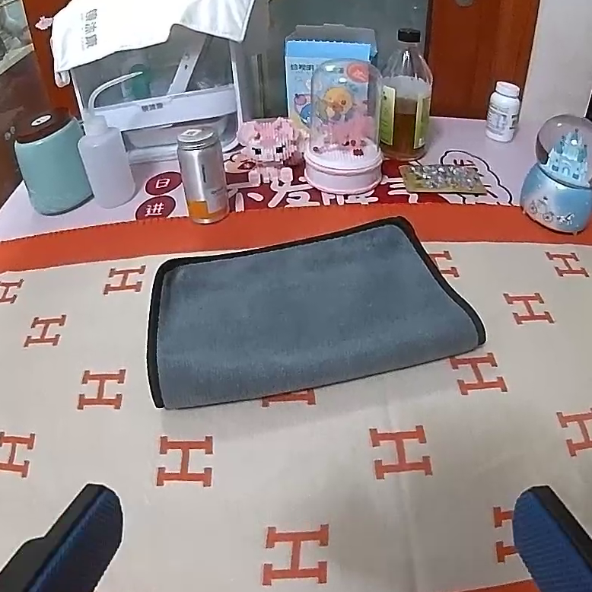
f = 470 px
**Estimate the distance that separates the metal can @ (198, 148) and the grey towel @ (351, 303). In cm, please. No need to be exact. Write numbers in words.**
Twenty-five centimetres.

**nearer the camera? the white bottle @ (503, 104) or the grey towel @ (351, 303)**
The grey towel.

**How far does the metal can @ (198, 148) lie from the point of view of this shot? In cm, please. No need to be exact. Write numbers in words.**
Forty-nine centimetres.

**How long is the grey towel @ (351, 303) in reality? In cm, please. No need to be exact. Write numbers in words.**
Thirty centimetres.

